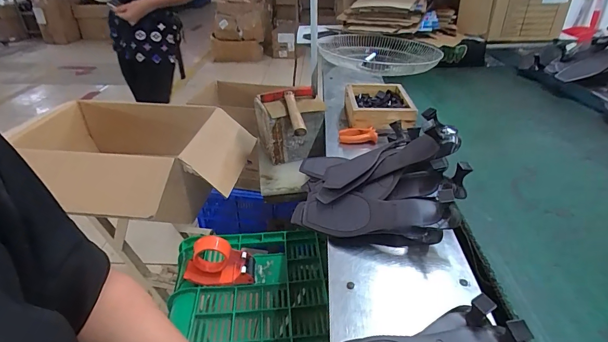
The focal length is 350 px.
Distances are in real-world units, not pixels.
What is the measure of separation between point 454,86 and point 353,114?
0.481m

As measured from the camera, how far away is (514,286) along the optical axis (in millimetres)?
504

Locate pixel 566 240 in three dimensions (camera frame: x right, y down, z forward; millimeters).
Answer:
(420, 112, 568)

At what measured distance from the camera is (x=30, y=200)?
227 mm

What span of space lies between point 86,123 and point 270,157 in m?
0.694

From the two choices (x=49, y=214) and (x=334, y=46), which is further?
(x=334, y=46)

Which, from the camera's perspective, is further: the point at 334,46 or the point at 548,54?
the point at 334,46

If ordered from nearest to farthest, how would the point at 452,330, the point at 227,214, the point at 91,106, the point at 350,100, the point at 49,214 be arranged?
the point at 49,214
the point at 452,330
the point at 350,100
the point at 91,106
the point at 227,214

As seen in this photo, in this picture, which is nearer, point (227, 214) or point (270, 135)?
point (270, 135)

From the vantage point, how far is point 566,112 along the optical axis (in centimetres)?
107.8

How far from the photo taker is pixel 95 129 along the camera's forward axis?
119.9cm

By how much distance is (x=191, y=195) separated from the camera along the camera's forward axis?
0.887m

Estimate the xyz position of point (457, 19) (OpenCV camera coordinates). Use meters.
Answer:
(0.675, -0.665, 1.553)

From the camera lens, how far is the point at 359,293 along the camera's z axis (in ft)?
1.511

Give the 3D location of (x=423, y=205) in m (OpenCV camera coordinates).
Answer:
(0.173, 0.050, 0.516)

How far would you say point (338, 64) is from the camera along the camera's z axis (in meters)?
1.313

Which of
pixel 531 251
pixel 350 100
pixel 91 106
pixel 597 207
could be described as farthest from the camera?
pixel 91 106

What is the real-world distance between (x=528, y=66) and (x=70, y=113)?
5.447 feet

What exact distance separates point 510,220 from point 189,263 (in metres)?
0.635

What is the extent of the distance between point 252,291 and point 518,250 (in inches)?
19.83

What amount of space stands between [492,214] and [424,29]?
119.4 cm

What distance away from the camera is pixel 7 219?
0.207 meters

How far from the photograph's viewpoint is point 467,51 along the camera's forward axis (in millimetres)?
1562
